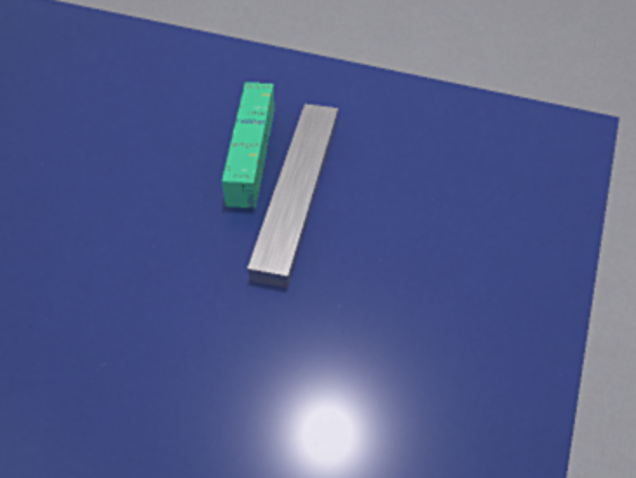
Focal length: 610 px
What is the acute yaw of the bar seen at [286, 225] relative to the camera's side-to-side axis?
approx. 78 deg
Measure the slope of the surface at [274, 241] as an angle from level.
approx. 0 deg
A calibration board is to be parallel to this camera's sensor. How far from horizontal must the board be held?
approx. 39 deg
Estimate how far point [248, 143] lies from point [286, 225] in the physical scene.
approx. 9 cm
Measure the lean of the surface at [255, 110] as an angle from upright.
approx. 90 deg
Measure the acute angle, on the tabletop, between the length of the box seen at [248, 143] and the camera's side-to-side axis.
approx. 85 deg
